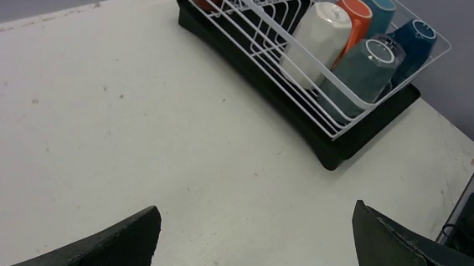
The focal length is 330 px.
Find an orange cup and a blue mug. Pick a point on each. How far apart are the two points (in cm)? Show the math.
Orange cup: pixel (358, 9), depth ~ 52.2 cm
Blue mug: pixel (415, 36), depth ~ 54.0 cm
Difference in the image plane ~ 10.7 cm
Depth difference = 54.0 - 52.2 = 1.8 cm
Straight-line distance = sqrt(difference in the image plane**2 + depth difference**2) = sqrt(10.7**2 + 1.8**2) = 10.9 cm
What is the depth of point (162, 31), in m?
0.585
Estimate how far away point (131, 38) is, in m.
0.551
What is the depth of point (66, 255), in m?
0.095
